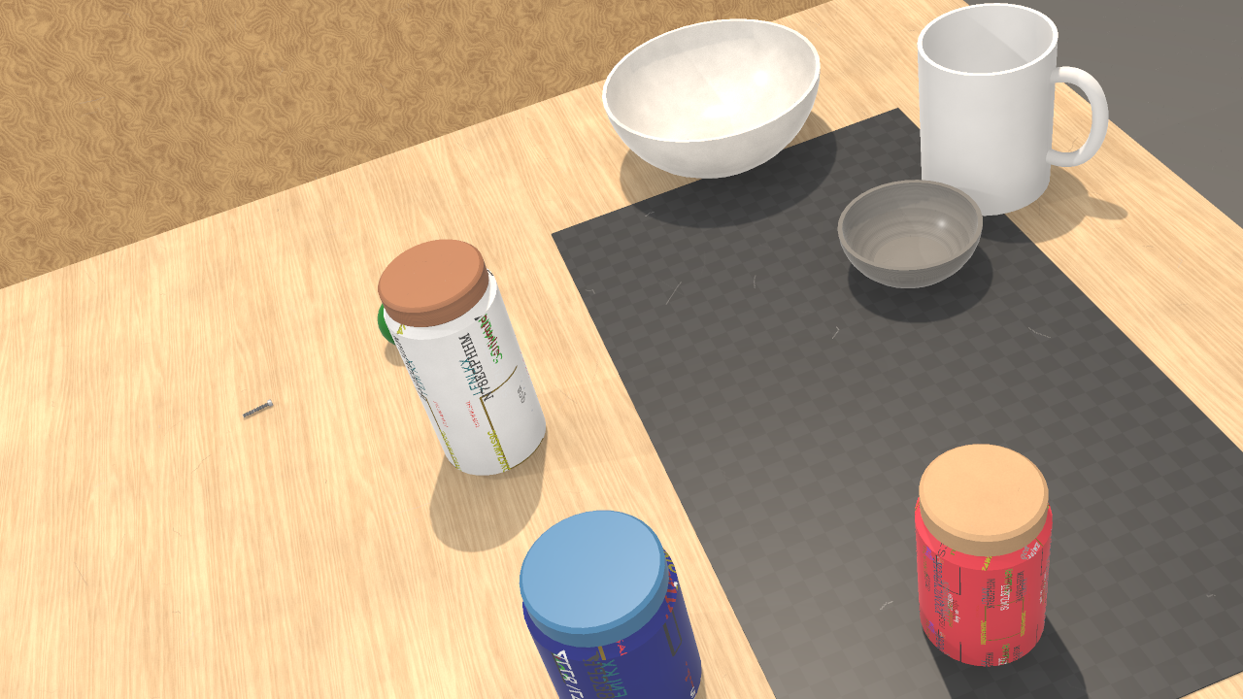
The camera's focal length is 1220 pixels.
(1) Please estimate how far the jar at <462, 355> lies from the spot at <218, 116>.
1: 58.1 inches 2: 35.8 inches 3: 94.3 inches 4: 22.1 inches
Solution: 4
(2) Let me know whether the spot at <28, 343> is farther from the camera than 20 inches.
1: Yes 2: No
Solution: 1
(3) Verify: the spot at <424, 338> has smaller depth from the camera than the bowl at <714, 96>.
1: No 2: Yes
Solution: 2
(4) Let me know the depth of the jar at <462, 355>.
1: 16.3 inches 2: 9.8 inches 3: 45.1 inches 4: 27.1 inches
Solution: 4
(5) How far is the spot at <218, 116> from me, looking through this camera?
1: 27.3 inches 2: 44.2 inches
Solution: 2
